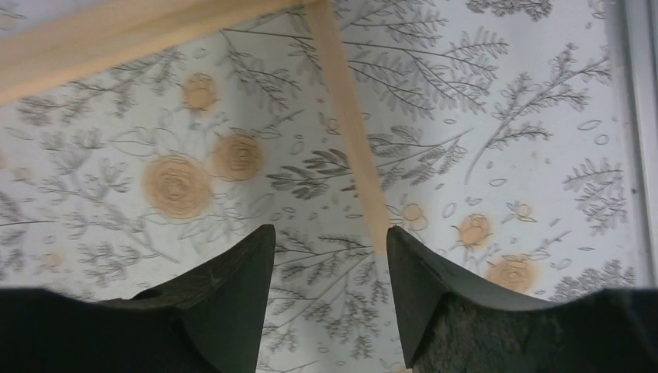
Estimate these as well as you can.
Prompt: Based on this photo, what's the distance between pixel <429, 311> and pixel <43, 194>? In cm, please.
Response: 23cm

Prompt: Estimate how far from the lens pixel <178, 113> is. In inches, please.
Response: 7in

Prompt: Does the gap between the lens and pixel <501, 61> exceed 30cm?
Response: No

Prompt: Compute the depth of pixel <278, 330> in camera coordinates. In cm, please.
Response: 21cm

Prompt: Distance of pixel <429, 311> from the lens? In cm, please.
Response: 8cm

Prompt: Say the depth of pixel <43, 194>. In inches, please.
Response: 8in

